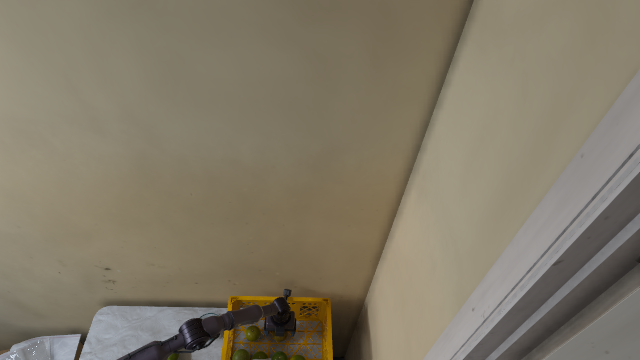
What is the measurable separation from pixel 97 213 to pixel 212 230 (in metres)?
0.322

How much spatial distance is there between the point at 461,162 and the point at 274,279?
914 millimetres

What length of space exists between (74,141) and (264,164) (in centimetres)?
44.8

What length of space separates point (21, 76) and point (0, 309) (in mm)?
1214

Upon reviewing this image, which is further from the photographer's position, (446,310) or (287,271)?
(287,271)

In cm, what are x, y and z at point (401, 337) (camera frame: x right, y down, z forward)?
(21.7, 41.9, 112.4)

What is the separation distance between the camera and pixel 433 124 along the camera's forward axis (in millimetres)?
949

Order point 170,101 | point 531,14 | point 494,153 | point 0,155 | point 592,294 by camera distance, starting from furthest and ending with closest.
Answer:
point 0,155
point 170,101
point 494,153
point 531,14
point 592,294

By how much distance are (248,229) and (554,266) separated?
0.923 m

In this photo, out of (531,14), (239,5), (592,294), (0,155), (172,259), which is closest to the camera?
(592,294)

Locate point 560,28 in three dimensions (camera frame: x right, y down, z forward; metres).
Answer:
(0.292, -0.184, 0.513)

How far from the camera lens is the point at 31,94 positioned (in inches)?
35.26

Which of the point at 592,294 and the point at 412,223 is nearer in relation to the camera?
the point at 592,294

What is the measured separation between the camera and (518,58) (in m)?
0.605

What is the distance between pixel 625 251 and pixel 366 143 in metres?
0.632

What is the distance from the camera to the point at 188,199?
45.76 inches

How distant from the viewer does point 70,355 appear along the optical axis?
1678mm

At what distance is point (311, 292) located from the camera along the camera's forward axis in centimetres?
157.6

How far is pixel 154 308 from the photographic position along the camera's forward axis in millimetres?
1583

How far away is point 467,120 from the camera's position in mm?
769

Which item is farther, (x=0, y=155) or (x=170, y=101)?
(x=0, y=155)

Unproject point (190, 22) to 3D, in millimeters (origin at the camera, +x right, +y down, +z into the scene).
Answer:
(-241, -293, 784)

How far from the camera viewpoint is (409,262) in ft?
3.551
